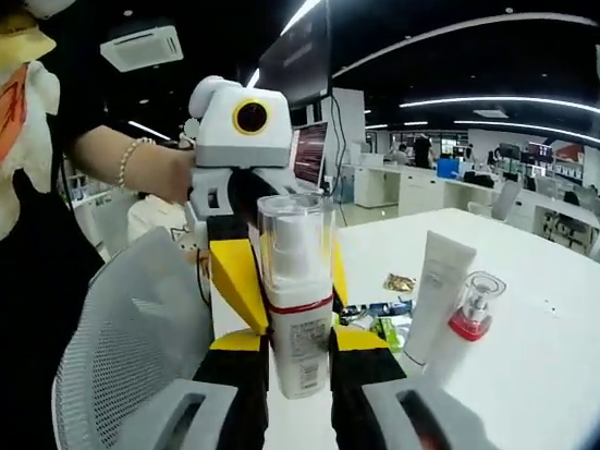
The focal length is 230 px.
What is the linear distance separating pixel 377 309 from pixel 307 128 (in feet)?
2.428

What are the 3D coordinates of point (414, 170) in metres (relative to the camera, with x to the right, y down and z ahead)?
(1.703, -0.815, 3.074)

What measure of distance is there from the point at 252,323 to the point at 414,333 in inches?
8.78

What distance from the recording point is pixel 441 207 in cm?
236.2

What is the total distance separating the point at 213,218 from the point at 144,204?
888 mm

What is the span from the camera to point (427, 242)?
0.692ft

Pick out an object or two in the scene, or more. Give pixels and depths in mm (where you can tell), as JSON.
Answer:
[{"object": "counter", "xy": [543, 335]}, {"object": "red collar", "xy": [467, 317], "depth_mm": 150}]

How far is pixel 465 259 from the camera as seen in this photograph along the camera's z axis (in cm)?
16.8

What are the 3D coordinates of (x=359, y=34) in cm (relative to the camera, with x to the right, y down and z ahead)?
(83.9, -269.0, 233.6)

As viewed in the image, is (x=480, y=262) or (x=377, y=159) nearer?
(x=480, y=262)

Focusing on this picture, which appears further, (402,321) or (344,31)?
(344,31)

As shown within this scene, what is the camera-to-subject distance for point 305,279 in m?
0.084

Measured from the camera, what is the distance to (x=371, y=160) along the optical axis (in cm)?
379.9

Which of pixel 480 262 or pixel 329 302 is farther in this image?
pixel 480 262

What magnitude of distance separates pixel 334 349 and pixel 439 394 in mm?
50

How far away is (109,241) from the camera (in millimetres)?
672

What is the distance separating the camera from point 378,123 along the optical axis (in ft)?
16.983

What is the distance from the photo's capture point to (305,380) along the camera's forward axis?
0.098 meters
